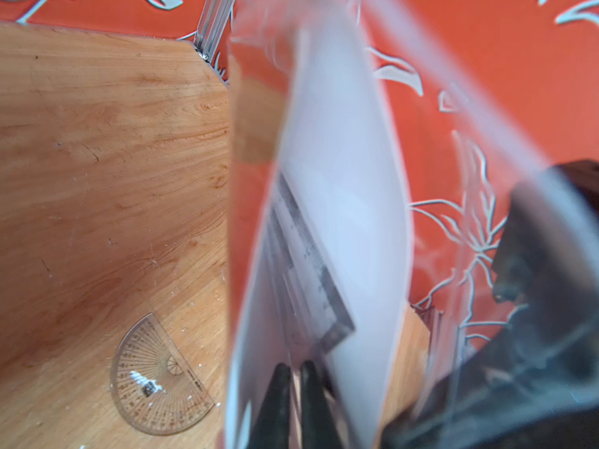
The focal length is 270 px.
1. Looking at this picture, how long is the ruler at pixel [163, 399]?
8.7 cm
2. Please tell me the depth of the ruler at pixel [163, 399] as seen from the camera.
22.6 cm
